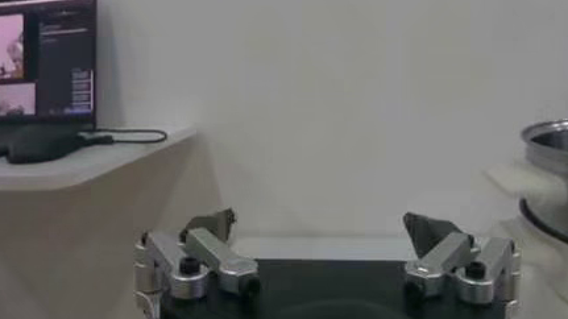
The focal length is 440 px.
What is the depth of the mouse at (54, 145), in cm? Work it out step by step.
Real size ≈ 9.5 cm
Endpoints: (9, 145), (86, 145)
Size in pixels = 86 - 9 = 77 px
Distance = focal length · real size / size in pixels = 440 · 9.5 / 77 = 54.3 cm
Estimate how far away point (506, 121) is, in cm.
69.7
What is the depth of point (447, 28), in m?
0.706
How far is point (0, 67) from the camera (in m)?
0.828
